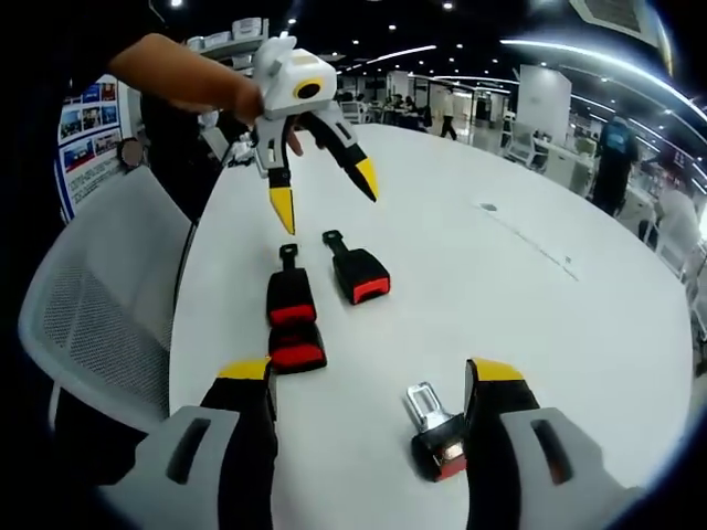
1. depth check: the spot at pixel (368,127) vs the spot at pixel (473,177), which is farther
That would be the spot at pixel (368,127).
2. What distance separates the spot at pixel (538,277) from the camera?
Maybe 28.7 cm.
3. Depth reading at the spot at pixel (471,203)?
The camera is 48.6 cm from the spot at pixel (471,203).
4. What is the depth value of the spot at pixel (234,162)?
It's 85.0 cm away.
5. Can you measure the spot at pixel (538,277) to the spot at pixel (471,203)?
Estimated: 25.5 cm.
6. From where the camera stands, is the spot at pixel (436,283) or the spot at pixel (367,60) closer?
The spot at pixel (436,283) is nearer.
